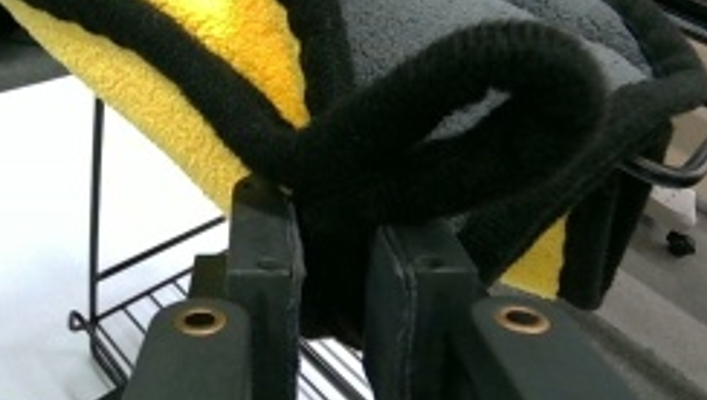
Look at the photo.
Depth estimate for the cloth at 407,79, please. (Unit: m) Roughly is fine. About 0.09 m from the camera.
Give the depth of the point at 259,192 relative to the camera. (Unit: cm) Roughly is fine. It's 10 cm away.
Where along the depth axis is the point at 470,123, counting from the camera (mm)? Close to 92 mm.
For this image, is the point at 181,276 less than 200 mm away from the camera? no
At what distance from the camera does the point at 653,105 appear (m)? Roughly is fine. Looks like 0.11 m.
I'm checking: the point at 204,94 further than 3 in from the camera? yes
